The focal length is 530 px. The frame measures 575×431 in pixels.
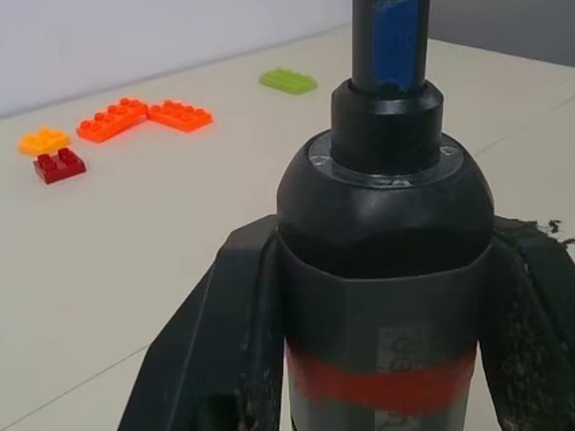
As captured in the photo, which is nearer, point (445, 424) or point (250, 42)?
point (445, 424)

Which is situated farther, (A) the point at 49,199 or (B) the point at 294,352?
(A) the point at 49,199

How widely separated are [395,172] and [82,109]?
0.566 m

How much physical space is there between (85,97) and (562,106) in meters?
0.517

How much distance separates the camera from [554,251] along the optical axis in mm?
73

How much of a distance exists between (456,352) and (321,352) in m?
0.021

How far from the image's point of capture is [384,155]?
2.86 inches

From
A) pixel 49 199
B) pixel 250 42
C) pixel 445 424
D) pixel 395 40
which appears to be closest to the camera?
pixel 395 40

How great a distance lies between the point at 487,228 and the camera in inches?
3.00

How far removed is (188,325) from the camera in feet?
0.228

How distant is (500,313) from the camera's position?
7.7 cm

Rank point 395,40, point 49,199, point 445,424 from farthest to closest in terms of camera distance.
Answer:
point 49,199
point 445,424
point 395,40

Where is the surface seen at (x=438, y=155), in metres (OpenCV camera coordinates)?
(0.022, -0.009, 0.076)

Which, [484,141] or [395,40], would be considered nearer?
[395,40]

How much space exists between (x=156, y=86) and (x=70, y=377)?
1.453 ft

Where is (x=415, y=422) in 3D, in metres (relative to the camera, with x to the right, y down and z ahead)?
(0.020, 0.033, 0.084)

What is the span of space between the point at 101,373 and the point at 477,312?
0.220 metres

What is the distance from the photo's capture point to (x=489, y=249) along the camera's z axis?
7.9 centimetres

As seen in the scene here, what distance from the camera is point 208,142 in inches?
18.99

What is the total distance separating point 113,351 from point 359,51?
238 millimetres

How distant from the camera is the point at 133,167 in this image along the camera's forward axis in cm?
45.1

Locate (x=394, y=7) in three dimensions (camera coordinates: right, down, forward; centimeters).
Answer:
(1.4, -2.7, 6.6)

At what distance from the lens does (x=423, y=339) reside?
7.7 centimetres
